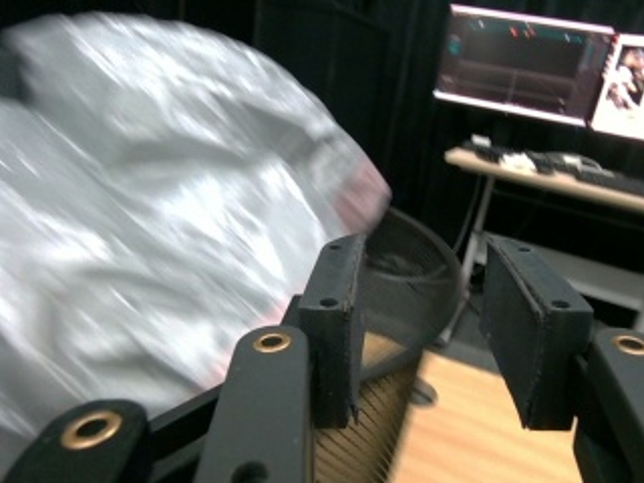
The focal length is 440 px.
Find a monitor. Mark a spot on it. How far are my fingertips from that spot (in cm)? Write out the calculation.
Where the fingertips would meet: at (422, 266), depth ≈ 11.2 cm
Monitor: at (522, 61), depth ≈ 164.2 cm
Ahead = object depth − fingertip depth = 164.2 − 11.2 = 153.0 cm
Right of the fingertips ≈ 49.8 cm
Down from the fingertips ≈ -68.5 cm
Straight-line distance = √(ahead² + right² + down²) = √(153.0² + 49.8² + (-68.5)²) = 174.9 cm
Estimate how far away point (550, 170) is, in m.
1.430
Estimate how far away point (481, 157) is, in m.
1.484
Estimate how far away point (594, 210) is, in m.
1.796
